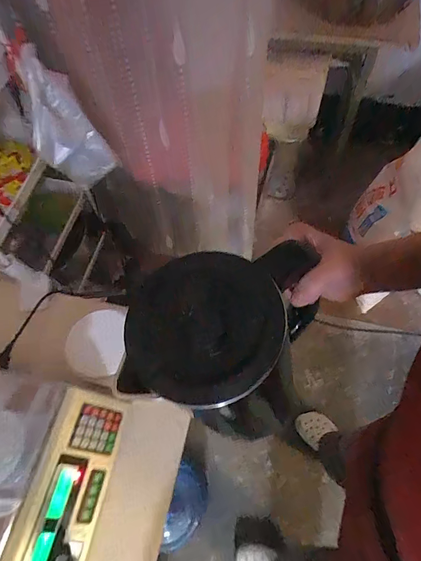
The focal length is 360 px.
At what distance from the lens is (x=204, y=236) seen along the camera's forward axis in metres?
1.580

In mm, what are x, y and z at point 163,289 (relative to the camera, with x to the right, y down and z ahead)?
(-39, 7, 301)

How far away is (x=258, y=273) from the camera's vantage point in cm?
31.2

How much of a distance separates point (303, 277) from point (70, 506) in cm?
46.1

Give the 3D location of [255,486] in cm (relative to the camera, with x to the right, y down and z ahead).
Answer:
(15.1, 69.7, 121.9)

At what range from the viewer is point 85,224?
113.0 cm

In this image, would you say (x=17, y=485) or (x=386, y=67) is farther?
(x=386, y=67)

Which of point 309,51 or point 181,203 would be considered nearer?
point 309,51

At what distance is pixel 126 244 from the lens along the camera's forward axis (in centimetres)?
140.9

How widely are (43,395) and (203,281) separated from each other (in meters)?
0.346

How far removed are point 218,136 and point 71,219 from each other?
0.555 meters

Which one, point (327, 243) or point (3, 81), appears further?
point (3, 81)

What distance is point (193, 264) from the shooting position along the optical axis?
0.310m

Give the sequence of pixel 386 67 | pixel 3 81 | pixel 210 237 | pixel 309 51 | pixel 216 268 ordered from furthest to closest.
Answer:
pixel 210 237, pixel 386 67, pixel 309 51, pixel 3 81, pixel 216 268

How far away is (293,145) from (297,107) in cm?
17.5

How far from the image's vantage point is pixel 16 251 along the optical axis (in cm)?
104.0

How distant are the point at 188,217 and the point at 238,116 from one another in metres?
0.425

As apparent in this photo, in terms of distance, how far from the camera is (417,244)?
391mm

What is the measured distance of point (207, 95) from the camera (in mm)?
1033

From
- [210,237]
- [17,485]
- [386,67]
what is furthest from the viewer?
[210,237]

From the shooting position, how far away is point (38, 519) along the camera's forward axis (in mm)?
477

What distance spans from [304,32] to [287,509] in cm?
146.7

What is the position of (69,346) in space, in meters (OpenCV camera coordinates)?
(-0.238, 0.111, 0.608)
